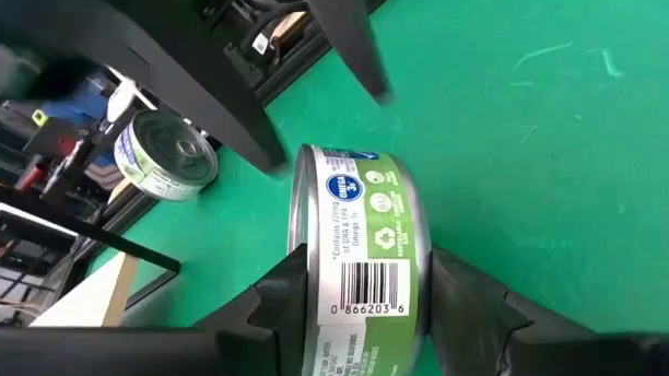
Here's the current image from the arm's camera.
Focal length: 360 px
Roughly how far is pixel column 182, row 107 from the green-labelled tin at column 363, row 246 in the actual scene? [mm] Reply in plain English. The segment joining pixel column 182, row 107 and the green-labelled tin at column 363, row 246 has a length of 58 millimeters.
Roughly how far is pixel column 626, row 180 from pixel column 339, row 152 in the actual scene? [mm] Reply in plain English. The segment joining pixel column 626, row 180 and pixel column 339, row 152 has a length of 98 millimeters.
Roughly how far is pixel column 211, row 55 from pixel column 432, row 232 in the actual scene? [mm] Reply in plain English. The segment joining pixel column 211, row 55 and pixel column 432, row 232 has a length of 112 millimeters.
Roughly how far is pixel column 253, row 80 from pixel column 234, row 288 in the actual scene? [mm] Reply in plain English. The segment joining pixel column 253, row 80 and pixel column 234, row 288 has a length of 203 millimeters.
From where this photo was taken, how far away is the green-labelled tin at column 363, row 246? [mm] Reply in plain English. The z-distance from the camera to the green-labelled tin at column 363, row 246 is 88 millimeters.
